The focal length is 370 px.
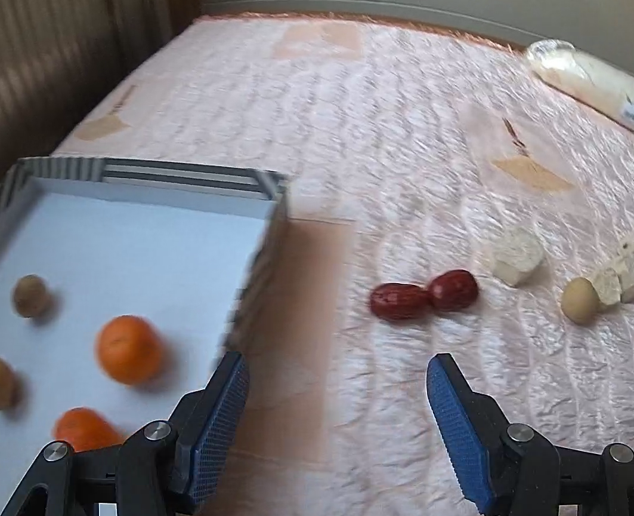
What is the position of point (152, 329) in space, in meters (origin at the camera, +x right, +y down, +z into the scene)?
(-0.074, 0.031, 0.151)

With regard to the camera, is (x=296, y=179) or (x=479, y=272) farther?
(x=296, y=179)

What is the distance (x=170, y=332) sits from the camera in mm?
169

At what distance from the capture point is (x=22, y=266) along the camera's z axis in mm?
193

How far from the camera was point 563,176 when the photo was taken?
0.256 meters

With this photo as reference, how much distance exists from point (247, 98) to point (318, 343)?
9.47 inches

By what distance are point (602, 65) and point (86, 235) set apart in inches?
21.97

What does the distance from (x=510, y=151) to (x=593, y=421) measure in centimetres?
22.1

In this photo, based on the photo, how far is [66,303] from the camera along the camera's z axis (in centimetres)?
17.7

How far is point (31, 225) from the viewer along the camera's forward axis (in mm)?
214

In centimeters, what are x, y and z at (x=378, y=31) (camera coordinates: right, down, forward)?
(8.0, -31.2, 43.1)

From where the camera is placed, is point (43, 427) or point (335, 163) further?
point (335, 163)

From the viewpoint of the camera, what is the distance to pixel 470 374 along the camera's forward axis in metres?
0.159

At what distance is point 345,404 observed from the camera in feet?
0.495

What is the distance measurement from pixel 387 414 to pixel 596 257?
188 millimetres

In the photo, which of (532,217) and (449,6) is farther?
(449,6)

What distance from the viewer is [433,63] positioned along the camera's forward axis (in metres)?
0.374

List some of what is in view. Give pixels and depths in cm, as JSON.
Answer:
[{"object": "pink quilted bed", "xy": [341, 134], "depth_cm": 27.1}, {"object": "brown fruit", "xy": [579, 300], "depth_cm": 16.3}]
